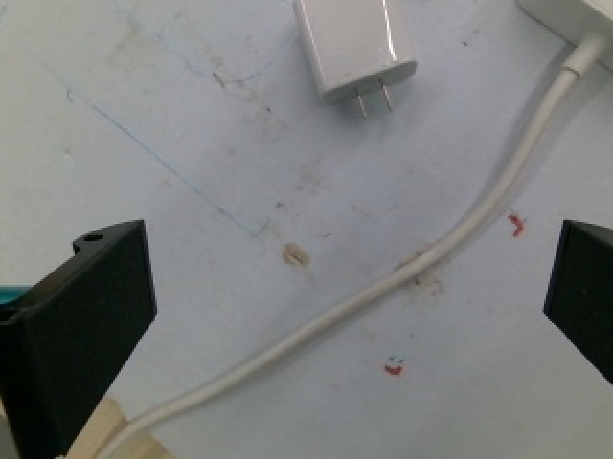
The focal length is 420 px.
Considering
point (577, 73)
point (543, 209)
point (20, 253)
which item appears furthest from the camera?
point (20, 253)

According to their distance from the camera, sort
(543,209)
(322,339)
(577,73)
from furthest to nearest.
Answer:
(322,339)
(543,209)
(577,73)

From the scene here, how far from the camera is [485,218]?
0.673 feet

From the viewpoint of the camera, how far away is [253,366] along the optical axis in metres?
0.232

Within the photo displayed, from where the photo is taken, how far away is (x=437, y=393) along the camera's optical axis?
0.216 metres

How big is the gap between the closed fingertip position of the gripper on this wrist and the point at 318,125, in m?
0.124

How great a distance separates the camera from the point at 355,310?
221 mm

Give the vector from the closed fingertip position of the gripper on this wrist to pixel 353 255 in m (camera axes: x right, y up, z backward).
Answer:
(0.013, -0.012, -0.110)

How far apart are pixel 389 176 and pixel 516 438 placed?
14.9 cm

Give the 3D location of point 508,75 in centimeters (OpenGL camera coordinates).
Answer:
(9.9, 7.6, -20.2)

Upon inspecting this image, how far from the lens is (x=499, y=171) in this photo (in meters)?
0.205

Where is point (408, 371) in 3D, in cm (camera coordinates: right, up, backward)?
(5.4, -7.5, -21.8)

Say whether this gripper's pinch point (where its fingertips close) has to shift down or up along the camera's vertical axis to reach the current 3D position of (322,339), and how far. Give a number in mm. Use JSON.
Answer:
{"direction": "down", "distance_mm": 58}

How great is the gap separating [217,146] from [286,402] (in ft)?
0.487

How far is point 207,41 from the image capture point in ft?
0.757

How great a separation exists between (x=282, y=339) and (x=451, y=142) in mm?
138

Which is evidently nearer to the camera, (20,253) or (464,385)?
(464,385)

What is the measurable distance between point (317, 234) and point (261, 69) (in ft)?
0.309

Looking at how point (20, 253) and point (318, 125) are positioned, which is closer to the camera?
point (318, 125)

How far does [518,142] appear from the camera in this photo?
20.3cm

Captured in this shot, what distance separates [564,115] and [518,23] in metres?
0.050

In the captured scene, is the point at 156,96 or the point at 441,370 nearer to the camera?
the point at 441,370

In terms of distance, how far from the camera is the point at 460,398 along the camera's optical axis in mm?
214

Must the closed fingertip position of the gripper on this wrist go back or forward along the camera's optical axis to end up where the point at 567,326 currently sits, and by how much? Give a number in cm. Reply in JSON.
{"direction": "back", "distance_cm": 1.7}

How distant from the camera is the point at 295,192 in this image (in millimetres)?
225

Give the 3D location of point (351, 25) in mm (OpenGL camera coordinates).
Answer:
(21, 94, -190)

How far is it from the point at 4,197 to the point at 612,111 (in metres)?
0.342
